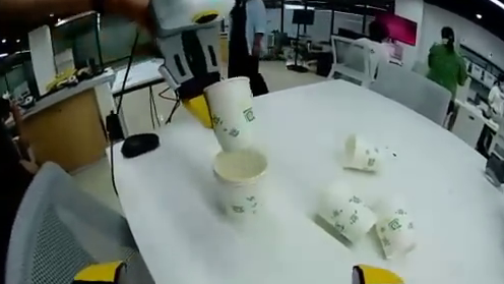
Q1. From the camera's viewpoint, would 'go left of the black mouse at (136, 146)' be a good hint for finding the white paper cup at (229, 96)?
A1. no

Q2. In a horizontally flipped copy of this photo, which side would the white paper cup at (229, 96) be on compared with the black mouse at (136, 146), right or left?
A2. left

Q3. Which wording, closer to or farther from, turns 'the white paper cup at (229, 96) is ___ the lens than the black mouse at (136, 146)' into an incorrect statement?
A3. farther from

